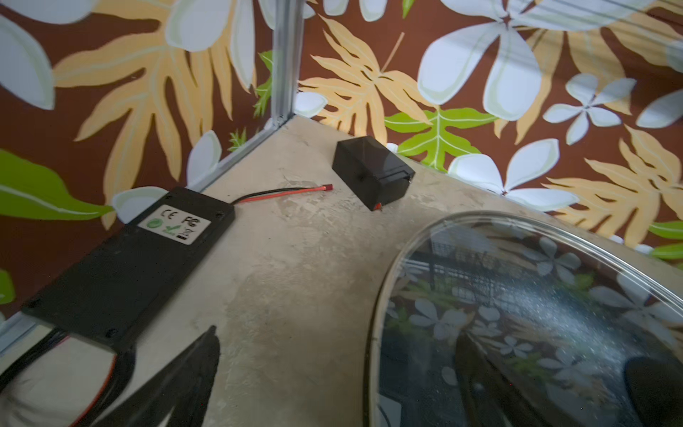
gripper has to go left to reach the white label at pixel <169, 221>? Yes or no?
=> yes
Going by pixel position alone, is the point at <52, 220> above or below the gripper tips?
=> above
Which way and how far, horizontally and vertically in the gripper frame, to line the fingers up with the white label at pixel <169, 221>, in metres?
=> left by 0.157 and down by 0.021
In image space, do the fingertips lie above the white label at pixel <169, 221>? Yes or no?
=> no
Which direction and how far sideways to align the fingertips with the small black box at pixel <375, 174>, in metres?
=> right by 0.048
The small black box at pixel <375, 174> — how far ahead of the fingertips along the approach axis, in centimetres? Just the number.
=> 23.7
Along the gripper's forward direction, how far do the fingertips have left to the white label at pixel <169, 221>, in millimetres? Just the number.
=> 131
